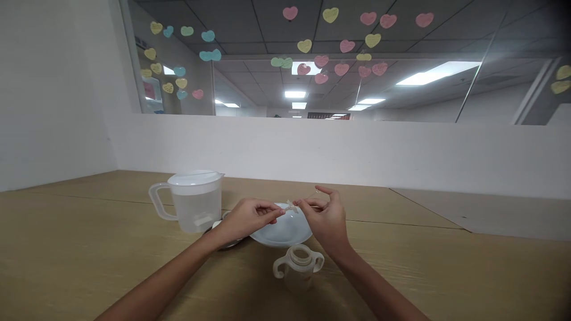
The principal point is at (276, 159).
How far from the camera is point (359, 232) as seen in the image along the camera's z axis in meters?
0.467

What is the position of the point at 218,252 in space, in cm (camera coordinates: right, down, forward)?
(-14.4, 30.8, 35.6)

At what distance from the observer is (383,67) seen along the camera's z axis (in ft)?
2.336

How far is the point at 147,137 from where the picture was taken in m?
1.108

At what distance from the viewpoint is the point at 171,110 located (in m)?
1.876

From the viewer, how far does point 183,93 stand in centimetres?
91.0

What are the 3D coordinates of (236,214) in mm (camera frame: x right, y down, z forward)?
(-62, 115, 225)

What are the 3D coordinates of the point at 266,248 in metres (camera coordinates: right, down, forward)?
(-0.024, 0.296, 0.359)

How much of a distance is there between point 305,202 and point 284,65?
91.6 cm

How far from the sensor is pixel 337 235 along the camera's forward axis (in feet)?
0.656

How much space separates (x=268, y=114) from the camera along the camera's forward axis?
5.284 meters

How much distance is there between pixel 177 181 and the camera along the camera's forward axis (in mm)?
382

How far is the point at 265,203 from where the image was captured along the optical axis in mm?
252
